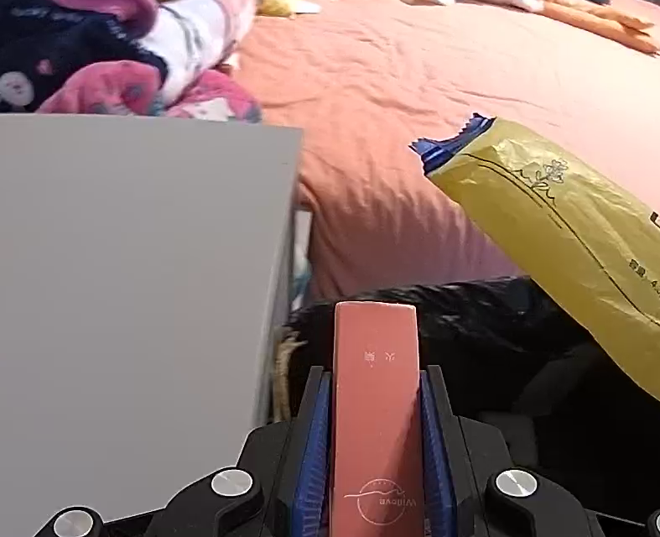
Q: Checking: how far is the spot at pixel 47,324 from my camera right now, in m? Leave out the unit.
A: 0.230
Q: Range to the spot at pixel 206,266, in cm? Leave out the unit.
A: 26.2
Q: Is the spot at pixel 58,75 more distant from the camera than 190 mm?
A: yes
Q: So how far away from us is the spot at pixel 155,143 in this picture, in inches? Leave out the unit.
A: 12.7
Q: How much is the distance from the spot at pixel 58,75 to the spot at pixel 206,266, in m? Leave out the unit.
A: 0.336
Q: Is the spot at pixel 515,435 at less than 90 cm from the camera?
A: yes
